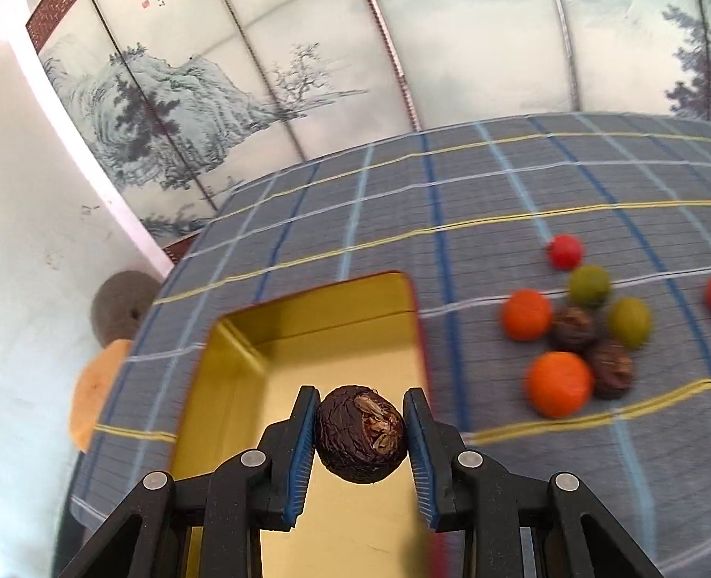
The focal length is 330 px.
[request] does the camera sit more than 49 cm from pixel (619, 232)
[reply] no
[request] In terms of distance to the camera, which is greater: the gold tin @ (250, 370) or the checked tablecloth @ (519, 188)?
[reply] checked tablecloth
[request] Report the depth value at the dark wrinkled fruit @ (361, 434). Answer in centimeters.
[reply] 9.3
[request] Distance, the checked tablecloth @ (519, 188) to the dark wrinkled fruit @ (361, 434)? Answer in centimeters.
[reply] 35.7
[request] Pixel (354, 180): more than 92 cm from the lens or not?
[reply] no
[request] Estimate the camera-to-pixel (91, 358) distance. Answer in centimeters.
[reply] 116.0
